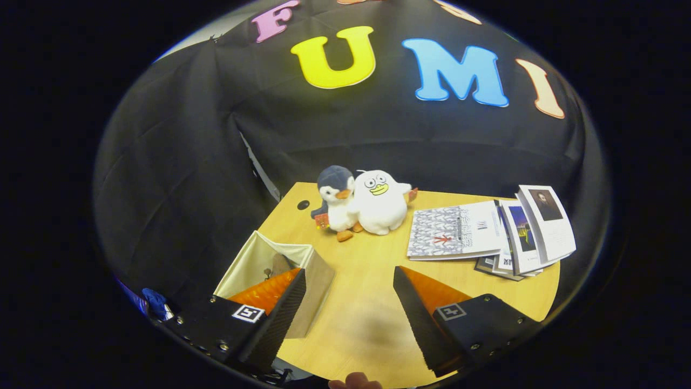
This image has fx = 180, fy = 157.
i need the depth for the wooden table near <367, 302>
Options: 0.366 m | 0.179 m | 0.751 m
0.366 m
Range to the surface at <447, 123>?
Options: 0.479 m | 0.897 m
0.479 m
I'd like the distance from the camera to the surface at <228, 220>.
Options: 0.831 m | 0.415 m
0.831 m
